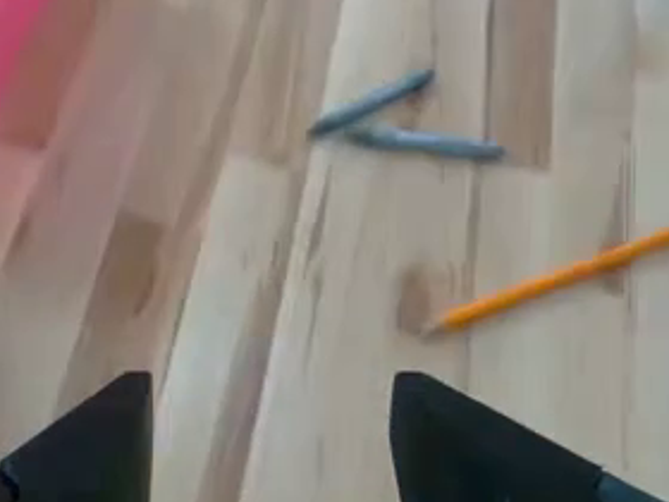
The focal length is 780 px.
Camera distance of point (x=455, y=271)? Close to 409 mm.
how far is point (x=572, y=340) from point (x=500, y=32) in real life Somewhere around 194 mm.
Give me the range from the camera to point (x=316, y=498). I'd estimate 340 mm.
